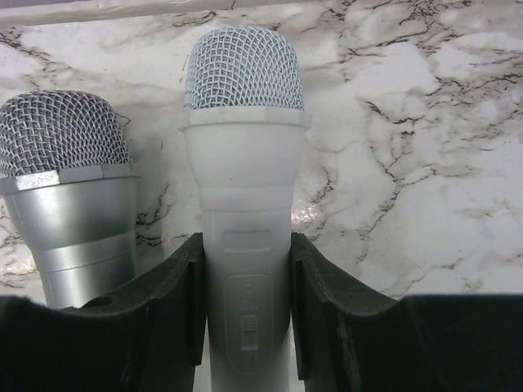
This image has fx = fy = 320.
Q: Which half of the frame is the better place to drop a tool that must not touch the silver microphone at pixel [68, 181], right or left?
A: right
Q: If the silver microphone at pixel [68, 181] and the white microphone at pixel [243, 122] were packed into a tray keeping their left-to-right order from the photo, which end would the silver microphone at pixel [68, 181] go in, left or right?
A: left
